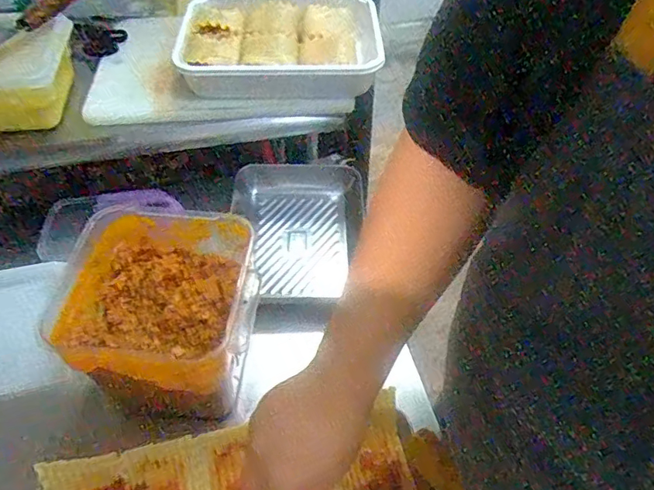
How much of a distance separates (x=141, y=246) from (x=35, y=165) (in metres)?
0.26

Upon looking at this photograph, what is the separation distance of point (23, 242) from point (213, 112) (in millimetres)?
332

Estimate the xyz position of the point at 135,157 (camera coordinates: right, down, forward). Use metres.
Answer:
(-0.265, -0.122, 0.711)

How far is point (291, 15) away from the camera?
769 mm

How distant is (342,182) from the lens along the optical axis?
0.80 m

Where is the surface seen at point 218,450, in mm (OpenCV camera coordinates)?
(-113, 215, 537)

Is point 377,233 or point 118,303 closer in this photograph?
point 377,233

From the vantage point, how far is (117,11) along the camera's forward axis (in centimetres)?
83.0

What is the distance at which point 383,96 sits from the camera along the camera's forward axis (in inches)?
29.20

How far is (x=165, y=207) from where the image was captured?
2.502 ft

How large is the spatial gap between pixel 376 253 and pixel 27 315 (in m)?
0.49

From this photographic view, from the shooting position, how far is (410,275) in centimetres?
41.4

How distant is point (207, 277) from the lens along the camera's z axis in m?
0.56

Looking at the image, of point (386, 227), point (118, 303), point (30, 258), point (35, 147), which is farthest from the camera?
point (30, 258)

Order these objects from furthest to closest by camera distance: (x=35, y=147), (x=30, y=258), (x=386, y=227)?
(x=30, y=258) → (x=35, y=147) → (x=386, y=227)

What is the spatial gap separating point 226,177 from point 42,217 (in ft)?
0.87

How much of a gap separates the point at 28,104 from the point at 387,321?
0.53 metres

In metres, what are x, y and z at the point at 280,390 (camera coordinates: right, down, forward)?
(-0.039, 0.122, 0.431)

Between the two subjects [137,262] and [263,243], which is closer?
[137,262]

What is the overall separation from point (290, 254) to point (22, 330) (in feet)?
1.16

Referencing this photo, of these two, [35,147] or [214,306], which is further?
[35,147]

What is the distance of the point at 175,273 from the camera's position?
1.793 ft

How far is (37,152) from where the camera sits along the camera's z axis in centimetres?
67.7
